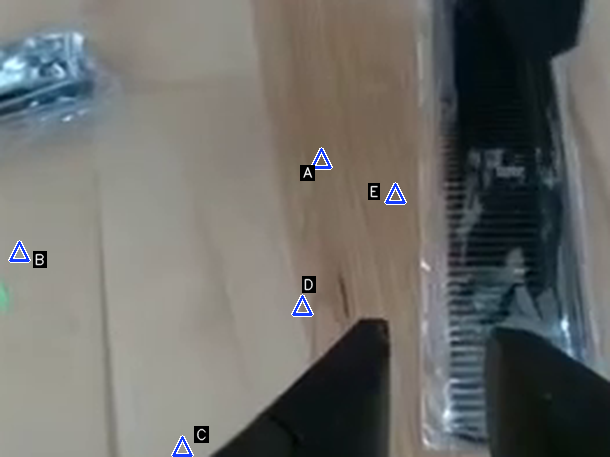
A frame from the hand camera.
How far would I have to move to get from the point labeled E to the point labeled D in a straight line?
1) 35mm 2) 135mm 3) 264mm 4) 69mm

1)

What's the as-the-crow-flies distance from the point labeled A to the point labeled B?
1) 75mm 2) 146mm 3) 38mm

1)

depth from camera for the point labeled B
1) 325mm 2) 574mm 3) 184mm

3)

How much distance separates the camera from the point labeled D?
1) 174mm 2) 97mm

1)

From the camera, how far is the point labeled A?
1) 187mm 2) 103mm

1)

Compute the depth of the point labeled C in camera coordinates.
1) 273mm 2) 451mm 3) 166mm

3)

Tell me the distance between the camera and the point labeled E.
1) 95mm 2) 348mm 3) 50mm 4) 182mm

4)

